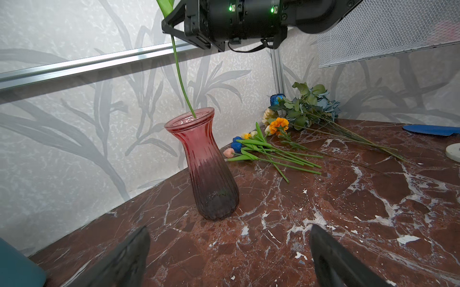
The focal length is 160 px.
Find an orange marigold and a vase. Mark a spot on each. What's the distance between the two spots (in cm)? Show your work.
Orange marigold: pixel (280, 122), depth ~ 61.3 cm
Vase: pixel (216, 193), depth ~ 33.7 cm
Difference in the image plane ~ 28.1 cm
Depth difference = 61.3 - 33.7 = 27.6 cm
Distance = sqrt(difference in the image plane**2 + depth difference**2) = sqrt(28.1**2 + 27.6**2) = 39.4 cm
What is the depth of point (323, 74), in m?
0.675
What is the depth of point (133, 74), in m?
0.522
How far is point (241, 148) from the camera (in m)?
0.607
